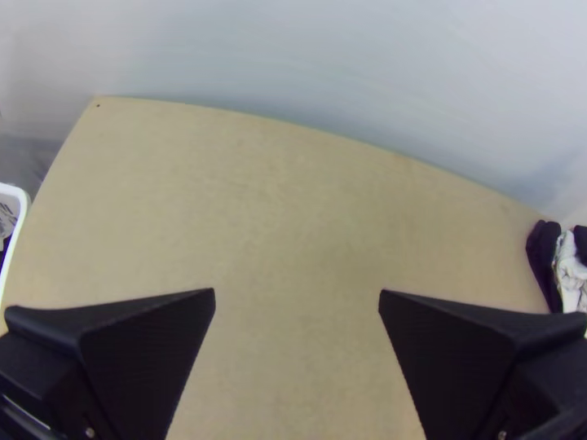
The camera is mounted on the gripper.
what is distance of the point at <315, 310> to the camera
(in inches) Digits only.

13.1

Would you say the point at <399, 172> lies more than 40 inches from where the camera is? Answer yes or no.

No

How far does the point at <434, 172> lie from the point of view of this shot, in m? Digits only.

0.505

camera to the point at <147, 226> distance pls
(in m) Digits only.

0.326

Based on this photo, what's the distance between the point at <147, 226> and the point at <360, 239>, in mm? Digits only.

292

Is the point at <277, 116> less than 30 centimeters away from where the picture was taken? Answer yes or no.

No

